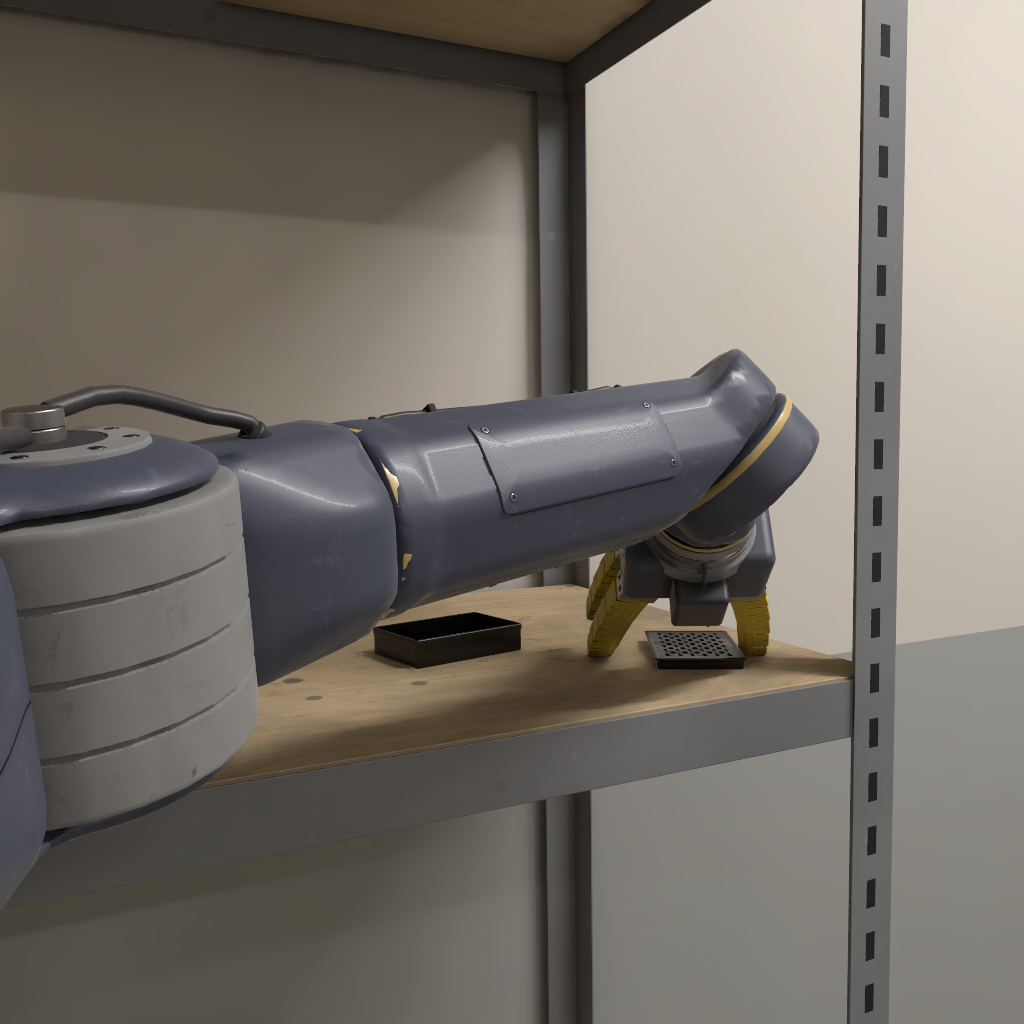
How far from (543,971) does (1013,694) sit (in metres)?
0.827

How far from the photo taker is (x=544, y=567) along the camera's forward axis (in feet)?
1.376

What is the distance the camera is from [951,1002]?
1.410m

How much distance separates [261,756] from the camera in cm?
49.9

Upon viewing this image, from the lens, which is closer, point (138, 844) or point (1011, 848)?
point (138, 844)

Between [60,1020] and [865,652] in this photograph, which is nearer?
[865,652]

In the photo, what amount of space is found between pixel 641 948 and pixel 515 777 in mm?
745

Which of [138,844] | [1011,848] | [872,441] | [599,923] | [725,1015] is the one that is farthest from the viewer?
[1011,848]

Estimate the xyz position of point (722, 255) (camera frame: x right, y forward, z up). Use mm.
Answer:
(252, 1138, 307)

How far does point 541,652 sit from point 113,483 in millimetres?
518

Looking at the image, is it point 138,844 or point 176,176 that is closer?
point 138,844

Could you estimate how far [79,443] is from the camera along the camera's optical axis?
0.256 m

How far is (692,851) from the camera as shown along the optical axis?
46.40 inches

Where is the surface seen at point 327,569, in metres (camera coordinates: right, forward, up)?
(-0.060, 0.311, -0.019)

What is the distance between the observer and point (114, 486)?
23.4 cm

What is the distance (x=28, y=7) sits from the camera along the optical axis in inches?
31.05

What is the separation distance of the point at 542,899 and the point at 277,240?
77.0cm

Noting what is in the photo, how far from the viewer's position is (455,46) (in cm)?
95.3

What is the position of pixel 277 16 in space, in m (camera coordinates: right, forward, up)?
(-0.216, 0.876, 0.456)

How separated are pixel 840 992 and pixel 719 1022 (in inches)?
8.17

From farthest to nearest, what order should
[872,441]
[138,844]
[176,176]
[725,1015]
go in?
[725,1015]
[176,176]
[872,441]
[138,844]

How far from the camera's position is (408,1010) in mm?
1024

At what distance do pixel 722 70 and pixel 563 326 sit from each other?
383 millimetres
